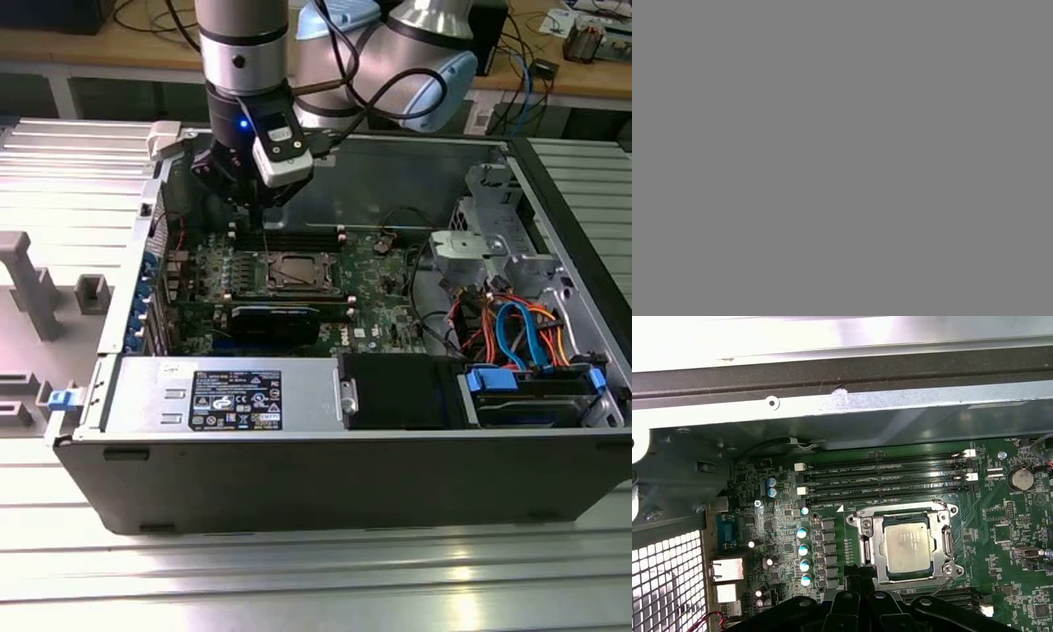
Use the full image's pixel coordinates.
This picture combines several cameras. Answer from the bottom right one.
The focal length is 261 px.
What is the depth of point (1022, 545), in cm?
23.9
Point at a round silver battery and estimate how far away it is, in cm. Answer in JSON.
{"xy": [1021, 477], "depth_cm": 23.6}
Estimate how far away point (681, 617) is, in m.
0.162
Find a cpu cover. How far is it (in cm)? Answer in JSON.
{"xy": [870, 540], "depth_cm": 22.8}
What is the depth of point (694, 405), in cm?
8.6
